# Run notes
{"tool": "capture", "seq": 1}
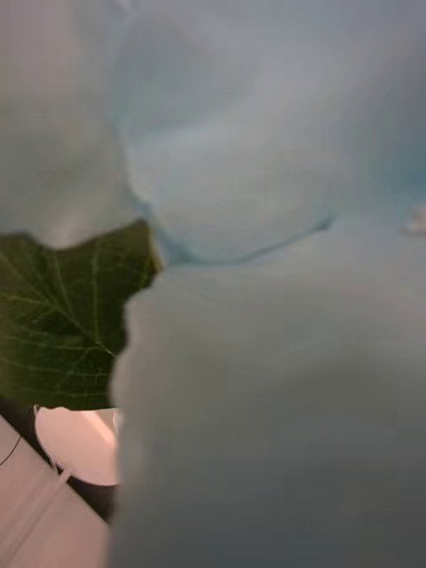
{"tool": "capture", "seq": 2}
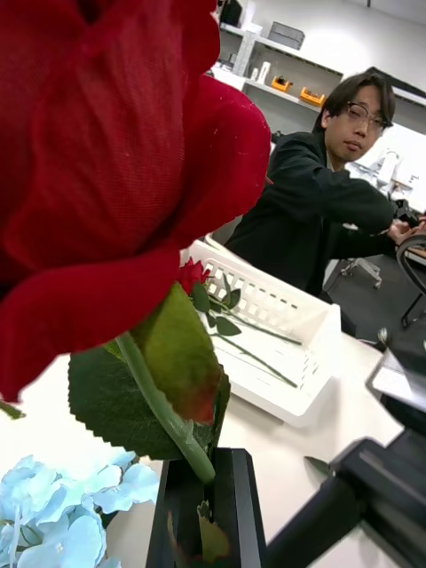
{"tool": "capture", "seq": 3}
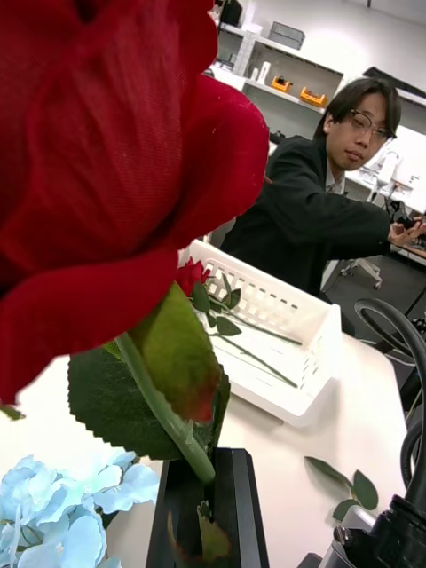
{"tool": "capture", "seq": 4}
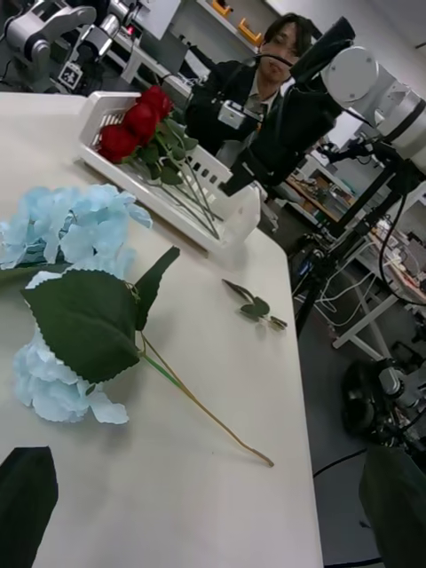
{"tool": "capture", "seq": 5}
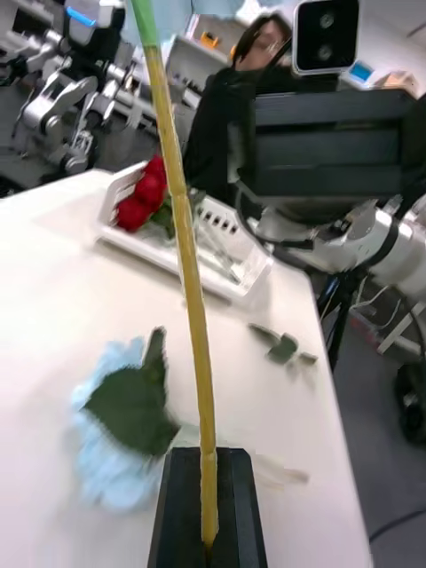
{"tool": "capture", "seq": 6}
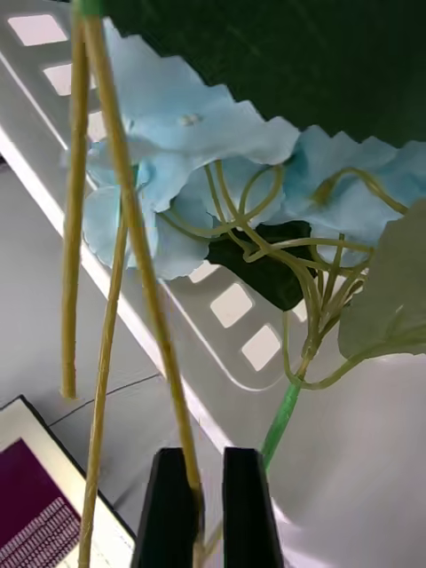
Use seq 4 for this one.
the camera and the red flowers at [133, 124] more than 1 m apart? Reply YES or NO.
NO

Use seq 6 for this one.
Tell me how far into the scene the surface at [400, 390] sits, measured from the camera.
0.17 m.

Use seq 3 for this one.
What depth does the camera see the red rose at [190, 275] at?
I'd estimate 0.65 m.

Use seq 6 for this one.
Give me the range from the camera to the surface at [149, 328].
About 0.14 m.

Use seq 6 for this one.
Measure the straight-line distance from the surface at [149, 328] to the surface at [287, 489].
approx 0.09 m

